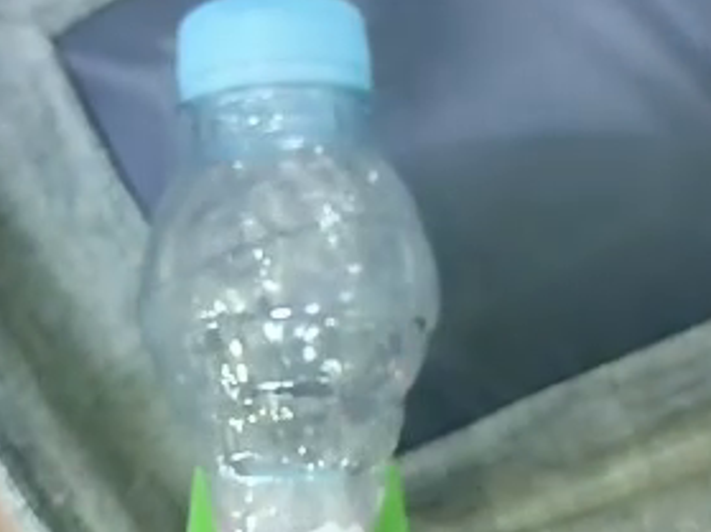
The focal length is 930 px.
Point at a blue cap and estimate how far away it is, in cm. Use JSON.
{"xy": [248, 39], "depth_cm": 12.7}
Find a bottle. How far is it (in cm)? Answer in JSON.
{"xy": [289, 301], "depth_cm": 11.4}
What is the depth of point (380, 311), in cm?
11.5
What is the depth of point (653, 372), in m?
0.262
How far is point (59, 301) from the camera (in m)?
0.272
